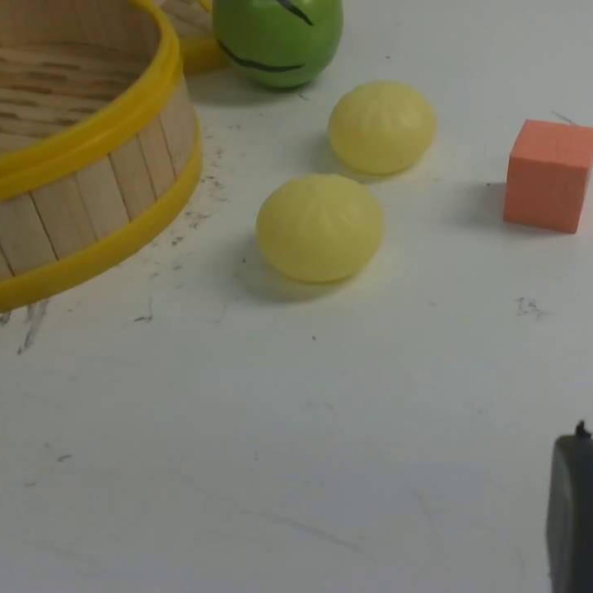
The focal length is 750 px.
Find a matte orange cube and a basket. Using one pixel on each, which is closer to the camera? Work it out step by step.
Matte orange cube: pixel (554, 149), depth ≈ 32.8 cm
Basket: pixel (35, 179), depth ≈ 29.2 cm
Depths: 29.2 < 32.8
Closer: basket
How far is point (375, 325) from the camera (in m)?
0.303
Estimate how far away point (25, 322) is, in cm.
31.4
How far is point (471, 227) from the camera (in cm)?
34.8
